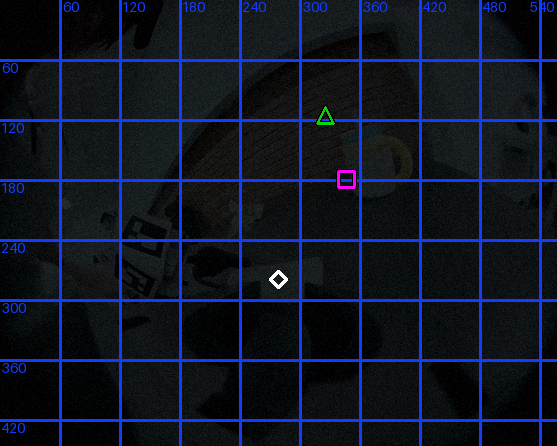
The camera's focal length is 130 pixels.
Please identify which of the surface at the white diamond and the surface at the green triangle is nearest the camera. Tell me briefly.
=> The closer one is the surface at the white diamond.
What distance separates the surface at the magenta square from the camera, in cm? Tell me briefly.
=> I'd estimate 47.6cm.
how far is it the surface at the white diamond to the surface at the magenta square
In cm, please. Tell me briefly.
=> I'd say 47.1cm.
